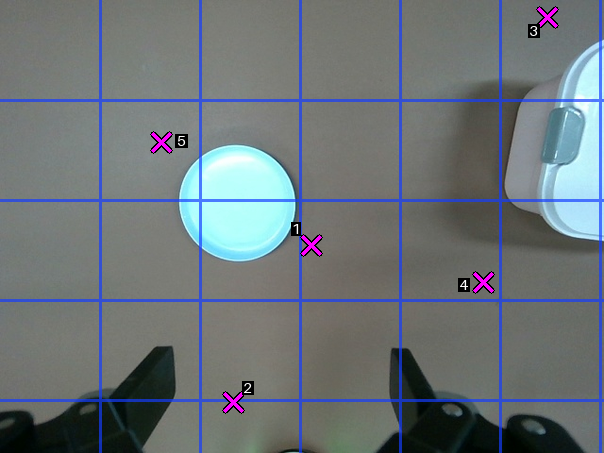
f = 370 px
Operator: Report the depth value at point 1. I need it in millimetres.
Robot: Somewhere near 612 mm.
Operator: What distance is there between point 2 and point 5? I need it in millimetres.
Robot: It's about 471 mm.
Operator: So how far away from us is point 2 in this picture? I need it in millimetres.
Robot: Around 663 mm.
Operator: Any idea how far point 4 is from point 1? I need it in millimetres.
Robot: Looks like 303 mm.
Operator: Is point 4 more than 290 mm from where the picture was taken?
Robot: yes
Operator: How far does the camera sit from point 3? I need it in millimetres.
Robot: I'd say 549 mm.
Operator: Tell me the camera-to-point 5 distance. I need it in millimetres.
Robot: 584 mm, roughly.
